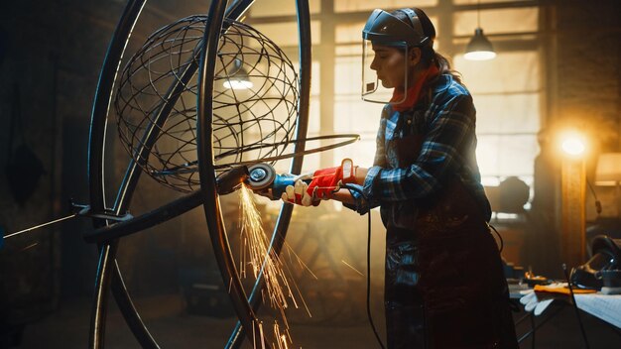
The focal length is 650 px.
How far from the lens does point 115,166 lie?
28.1 ft

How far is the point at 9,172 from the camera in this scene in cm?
680

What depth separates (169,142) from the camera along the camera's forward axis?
926 centimetres

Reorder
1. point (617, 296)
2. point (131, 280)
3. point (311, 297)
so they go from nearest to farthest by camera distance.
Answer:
point (617, 296) < point (311, 297) < point (131, 280)

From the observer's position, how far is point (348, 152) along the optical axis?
9.18 meters

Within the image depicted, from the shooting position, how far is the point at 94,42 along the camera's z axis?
8.14m

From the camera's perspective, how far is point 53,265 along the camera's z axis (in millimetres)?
7352

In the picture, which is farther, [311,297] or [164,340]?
[311,297]

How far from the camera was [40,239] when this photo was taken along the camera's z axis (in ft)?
23.7

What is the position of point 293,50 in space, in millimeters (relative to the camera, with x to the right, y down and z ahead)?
(-259, -1854, 9727)

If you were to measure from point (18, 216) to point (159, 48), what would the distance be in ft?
12.4

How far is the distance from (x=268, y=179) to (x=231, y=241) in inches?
267

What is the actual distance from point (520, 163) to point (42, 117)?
5.96 m

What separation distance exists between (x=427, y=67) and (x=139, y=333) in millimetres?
1246

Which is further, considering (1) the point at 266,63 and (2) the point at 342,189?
(1) the point at 266,63

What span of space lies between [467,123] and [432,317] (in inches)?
21.0

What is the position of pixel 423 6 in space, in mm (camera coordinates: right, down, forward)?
(1586, -2369, 9203)

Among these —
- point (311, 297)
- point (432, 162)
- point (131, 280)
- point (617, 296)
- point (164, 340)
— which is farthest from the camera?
point (131, 280)

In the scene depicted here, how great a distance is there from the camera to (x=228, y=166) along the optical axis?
182cm

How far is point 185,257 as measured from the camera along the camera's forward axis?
933cm

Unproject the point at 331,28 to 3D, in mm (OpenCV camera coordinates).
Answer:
(311, -2133, 9523)

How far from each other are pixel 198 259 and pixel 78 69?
3.01m

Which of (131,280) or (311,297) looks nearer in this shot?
(311,297)
